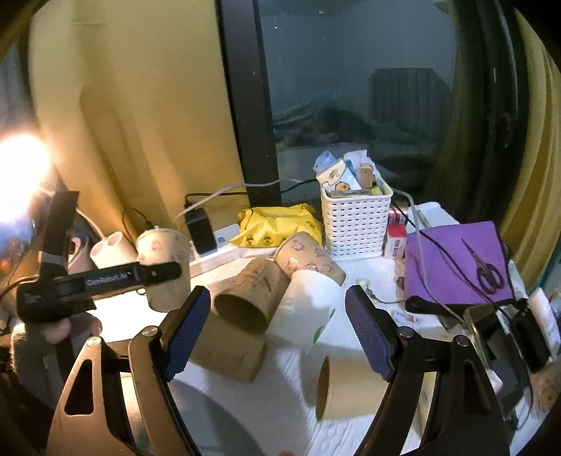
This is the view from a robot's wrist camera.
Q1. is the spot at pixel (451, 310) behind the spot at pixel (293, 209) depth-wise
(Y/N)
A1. N.

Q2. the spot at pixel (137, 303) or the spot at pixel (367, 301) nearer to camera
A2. The spot at pixel (367, 301).

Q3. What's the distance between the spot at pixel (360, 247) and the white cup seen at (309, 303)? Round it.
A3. 16 cm.

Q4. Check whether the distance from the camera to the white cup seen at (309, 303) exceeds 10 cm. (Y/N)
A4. Y.

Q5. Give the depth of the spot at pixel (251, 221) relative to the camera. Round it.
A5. 34 cm.

